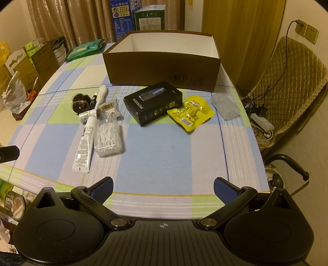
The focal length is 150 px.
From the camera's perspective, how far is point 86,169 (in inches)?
11.74

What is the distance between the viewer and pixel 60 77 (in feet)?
1.815

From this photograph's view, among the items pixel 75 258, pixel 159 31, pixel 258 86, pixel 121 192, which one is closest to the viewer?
pixel 75 258

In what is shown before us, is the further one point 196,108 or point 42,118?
point 42,118

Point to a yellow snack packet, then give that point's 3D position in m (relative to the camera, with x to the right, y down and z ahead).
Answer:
[190, 113], at (0.066, -0.067, 0.364)

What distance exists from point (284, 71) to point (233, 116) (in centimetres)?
58.8

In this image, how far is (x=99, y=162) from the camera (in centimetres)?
31.1

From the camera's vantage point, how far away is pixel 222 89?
0.447 metres

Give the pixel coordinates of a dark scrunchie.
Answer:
(80, 103)

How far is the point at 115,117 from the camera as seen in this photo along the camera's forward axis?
37.0 centimetres

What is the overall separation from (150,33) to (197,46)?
0.196 m

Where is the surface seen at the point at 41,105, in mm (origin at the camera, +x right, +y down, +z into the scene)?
(-489, -146, 455)

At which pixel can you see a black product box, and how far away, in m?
(153, 102), 0.349 m

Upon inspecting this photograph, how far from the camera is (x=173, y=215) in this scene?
248 mm

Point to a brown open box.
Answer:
[162,67]

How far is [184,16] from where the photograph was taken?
1.155 meters

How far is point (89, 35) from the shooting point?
130.3 centimetres

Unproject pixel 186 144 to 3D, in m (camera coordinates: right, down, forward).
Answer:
(0.050, 0.007, 0.332)

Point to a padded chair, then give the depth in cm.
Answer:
[287, 86], 56.3 cm

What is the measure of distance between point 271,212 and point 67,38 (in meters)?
2.032

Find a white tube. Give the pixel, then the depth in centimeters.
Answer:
(84, 141), 32.3 centimeters

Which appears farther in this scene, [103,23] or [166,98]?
[103,23]

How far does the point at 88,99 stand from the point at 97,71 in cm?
23.7
